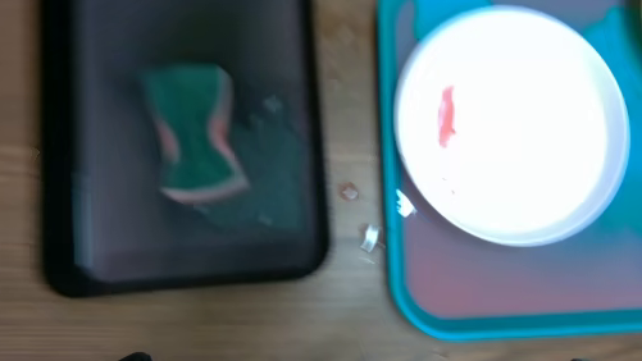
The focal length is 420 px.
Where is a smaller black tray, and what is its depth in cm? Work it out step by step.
Location: (178, 254)
Opposite edges: (41, 147), (322, 145)
Size in pixels = sqrt((322 - 41)**2 + (147 - 145)**2) = 281 px
Actual size ~ 20.5 cm
Depth = focal length * actual size / size in pixels = 420 * 20.5 / 281 = 30.6 cm
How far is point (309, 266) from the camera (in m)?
0.31
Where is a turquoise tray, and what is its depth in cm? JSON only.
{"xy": [526, 286], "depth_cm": 33.1}
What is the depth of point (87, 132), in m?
0.30
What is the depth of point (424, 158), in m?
0.33
